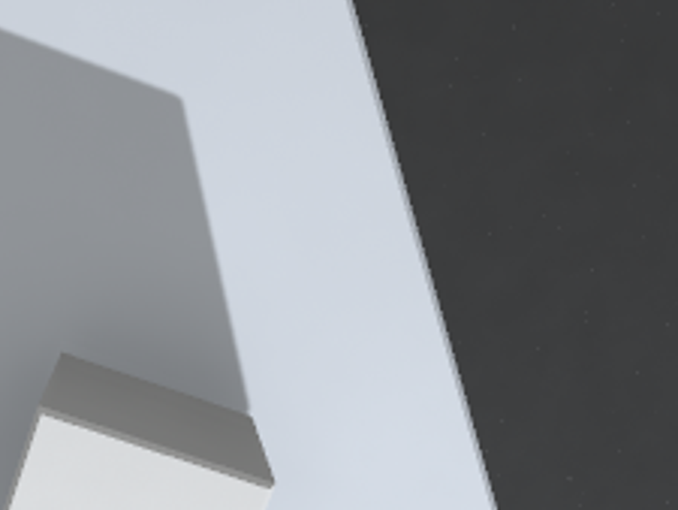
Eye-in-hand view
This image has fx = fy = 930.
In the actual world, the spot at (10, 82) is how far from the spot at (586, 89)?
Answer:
about 40.1 inches
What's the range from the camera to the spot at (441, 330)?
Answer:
about 10.2 inches
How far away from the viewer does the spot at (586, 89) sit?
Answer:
about 46.1 inches
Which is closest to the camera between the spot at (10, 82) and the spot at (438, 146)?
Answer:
the spot at (10, 82)
